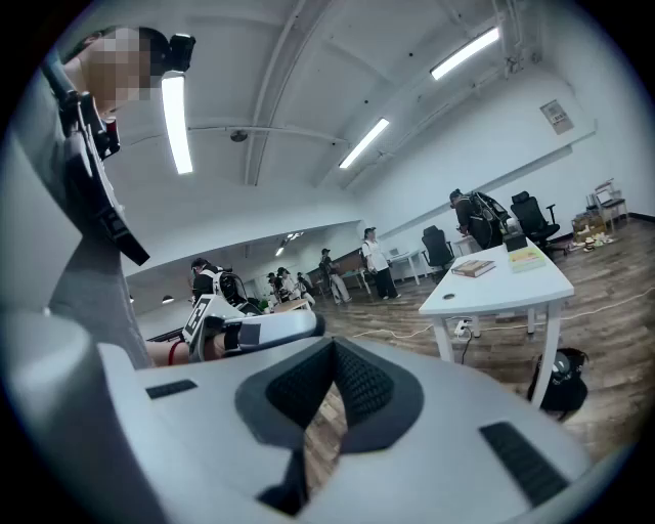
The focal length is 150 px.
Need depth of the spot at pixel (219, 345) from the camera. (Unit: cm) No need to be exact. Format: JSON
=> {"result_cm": 13}
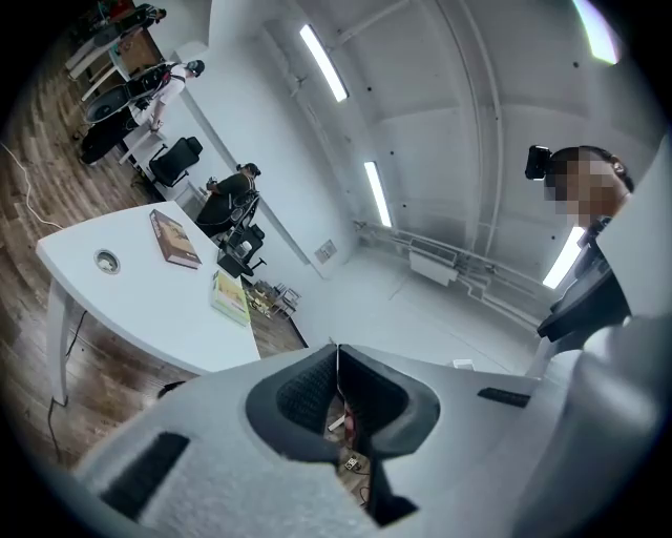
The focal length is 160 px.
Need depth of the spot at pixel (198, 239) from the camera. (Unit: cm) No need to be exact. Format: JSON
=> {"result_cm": 69}
